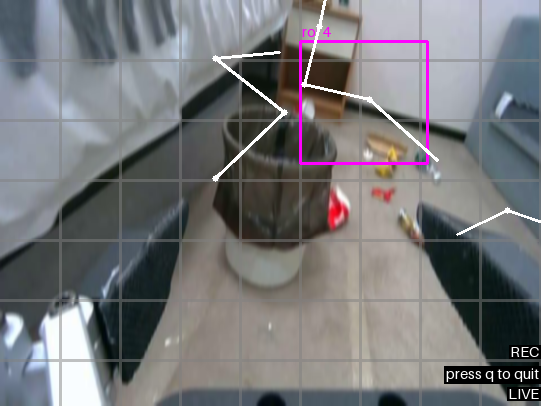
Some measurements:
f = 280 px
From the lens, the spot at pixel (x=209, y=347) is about 51.7 centimeters away.
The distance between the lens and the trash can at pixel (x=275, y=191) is 51.8 centimeters.
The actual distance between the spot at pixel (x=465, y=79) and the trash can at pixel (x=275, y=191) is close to 165.6 centimeters.
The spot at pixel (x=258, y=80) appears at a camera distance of 176.0 centimeters.
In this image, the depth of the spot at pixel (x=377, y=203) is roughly 101.4 centimeters.
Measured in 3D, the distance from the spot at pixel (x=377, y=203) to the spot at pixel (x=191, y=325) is 74.8 centimeters.
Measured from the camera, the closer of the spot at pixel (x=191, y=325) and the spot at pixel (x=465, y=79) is the spot at pixel (x=191, y=325).
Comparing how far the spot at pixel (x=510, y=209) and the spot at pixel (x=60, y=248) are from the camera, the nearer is the spot at pixel (x=60, y=248).
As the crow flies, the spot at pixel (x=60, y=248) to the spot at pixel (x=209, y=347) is 29.9 centimeters.
